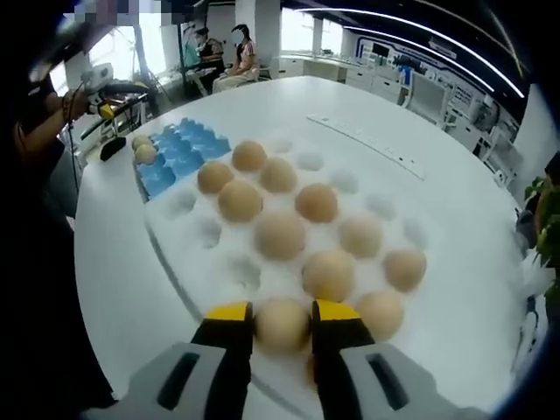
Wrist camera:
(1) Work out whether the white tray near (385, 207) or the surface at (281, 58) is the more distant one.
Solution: the surface at (281, 58)
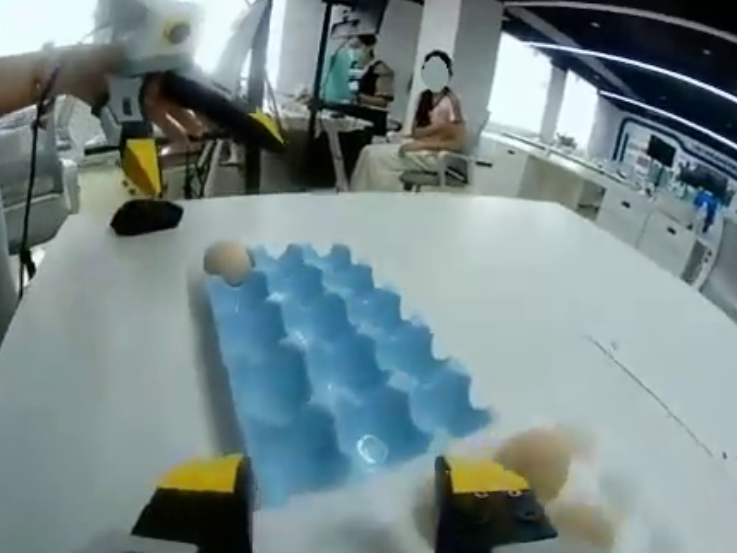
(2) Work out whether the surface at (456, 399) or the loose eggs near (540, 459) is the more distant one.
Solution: the surface at (456, 399)
